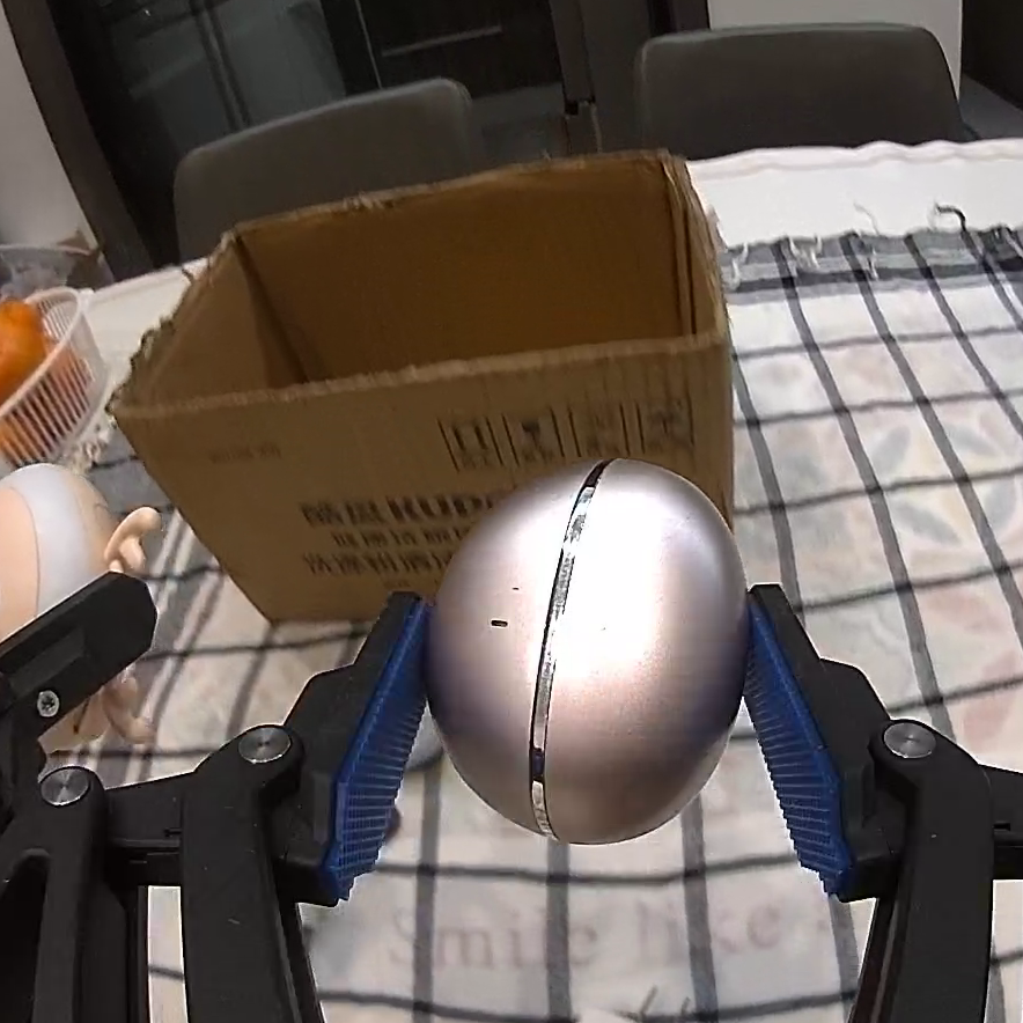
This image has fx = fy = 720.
Between the cardboard box @ (x=296, y=456) and the silver egg @ (x=586, y=628), the lens is nearest to the silver egg.
The span of the silver egg @ (x=586, y=628) from edge to edge is 51 mm.
